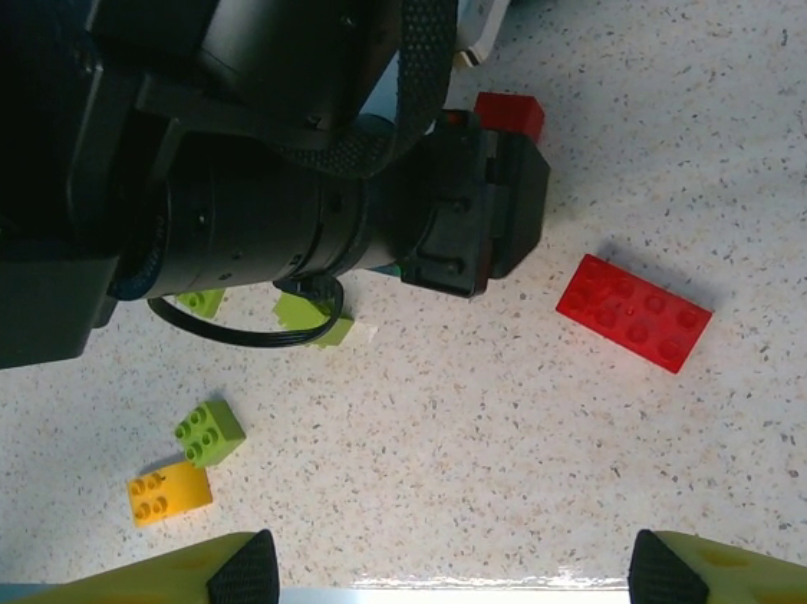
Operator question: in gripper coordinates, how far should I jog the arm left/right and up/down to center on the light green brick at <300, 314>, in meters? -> left 0.083 m and down 0.049 m
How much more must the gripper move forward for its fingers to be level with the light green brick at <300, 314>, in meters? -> 0.223 m
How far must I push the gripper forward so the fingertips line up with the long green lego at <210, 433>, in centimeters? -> 21.8 cm
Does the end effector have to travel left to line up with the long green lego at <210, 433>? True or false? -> true
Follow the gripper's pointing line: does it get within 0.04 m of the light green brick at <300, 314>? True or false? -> false
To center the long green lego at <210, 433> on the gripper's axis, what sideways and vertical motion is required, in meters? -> left 0.147 m and down 0.127 m
